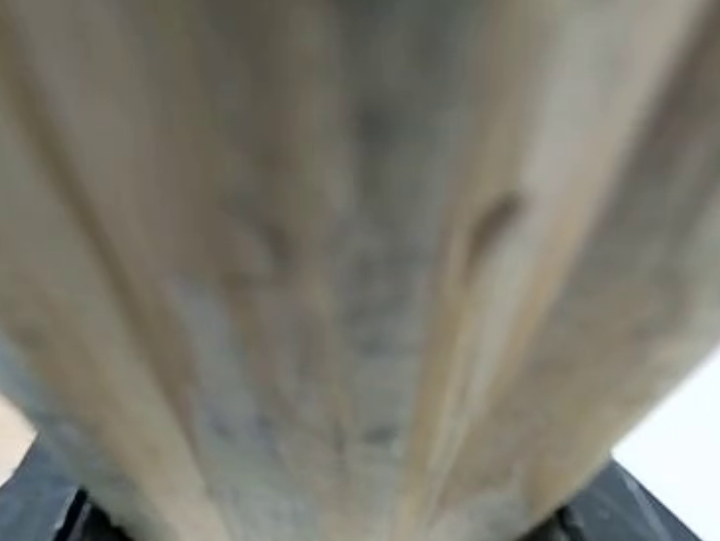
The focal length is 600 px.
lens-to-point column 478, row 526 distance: 6 cm
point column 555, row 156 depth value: 4 cm
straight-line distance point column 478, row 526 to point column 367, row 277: 4 cm
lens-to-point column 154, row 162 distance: 4 cm
